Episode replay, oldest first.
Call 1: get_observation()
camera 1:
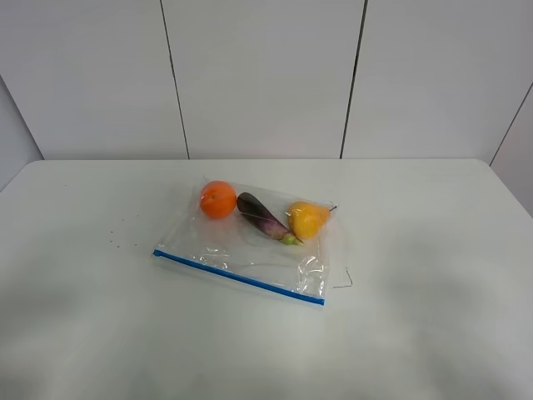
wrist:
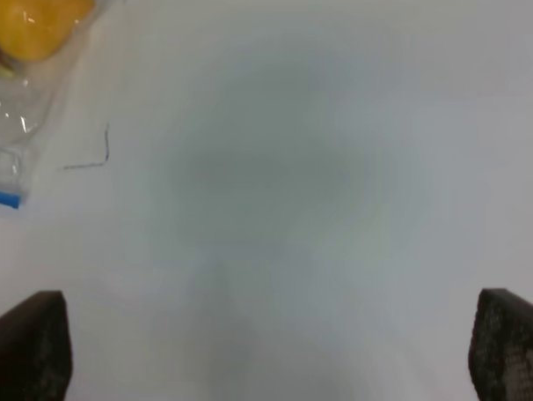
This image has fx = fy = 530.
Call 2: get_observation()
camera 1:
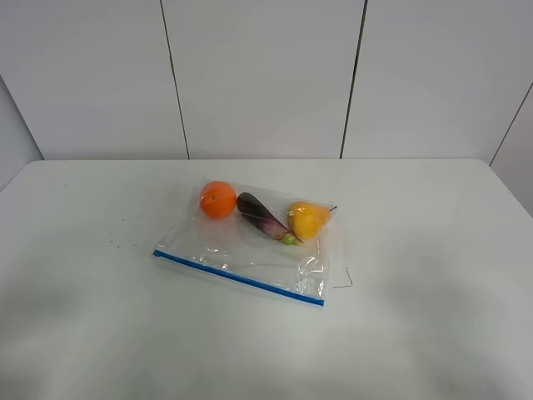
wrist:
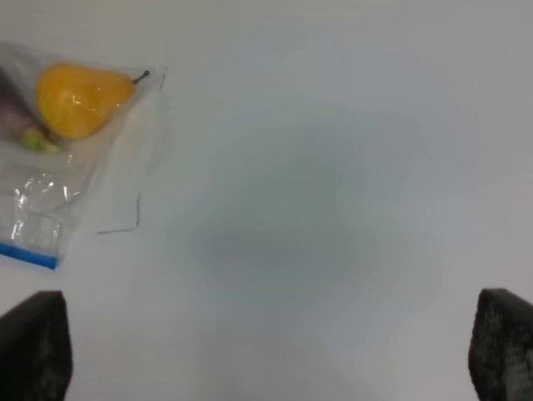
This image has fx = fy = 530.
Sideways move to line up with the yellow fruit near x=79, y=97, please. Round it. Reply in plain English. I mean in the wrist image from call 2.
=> In the left-right direction, the yellow fruit near x=79, y=97 is displaced from the claw by 6 inches left.
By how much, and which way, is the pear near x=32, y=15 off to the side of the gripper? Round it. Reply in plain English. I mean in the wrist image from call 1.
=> The off-center distance of the pear near x=32, y=15 from the gripper centerline is 7 inches left.
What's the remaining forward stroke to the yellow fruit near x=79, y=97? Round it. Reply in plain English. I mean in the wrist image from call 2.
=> Along the gripper's pointing direction, the yellow fruit near x=79, y=97 lies ahead of the fingertips by 16 inches.
